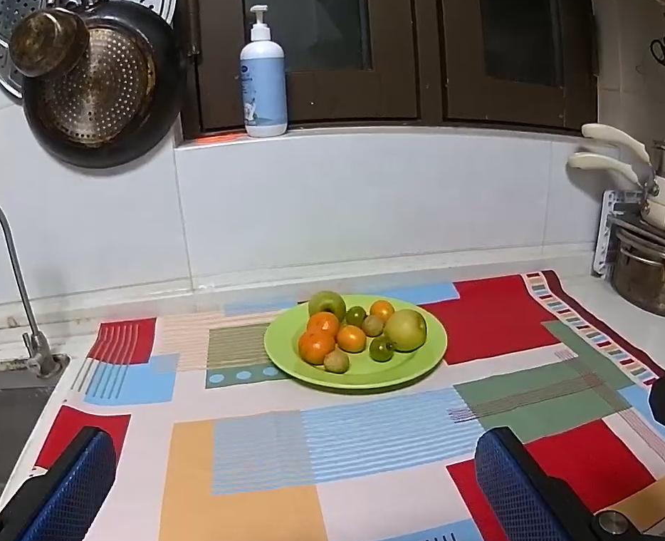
i need the depth for the point at x=519, y=348
Tell me briefly. Answer: Roughly 51.3 centimeters.
At what distance from the camera does the point at x=169, y=461 appear? Tell me briefly. Answer: Approximately 34.6 centimeters.
Compute the depth of the point at x=530, y=477 in camera coordinates. Tell me briefly. Answer: Around 8.3 centimeters.
Please report the distance between the lens and the point at x=559, y=75. Answer in a sentence. Answer: The camera is 68.6 centimeters from the point at x=559, y=75.
is the point at x=405, y=234 more distant from the lens than the point at x=231, y=434
True or false? Answer: true
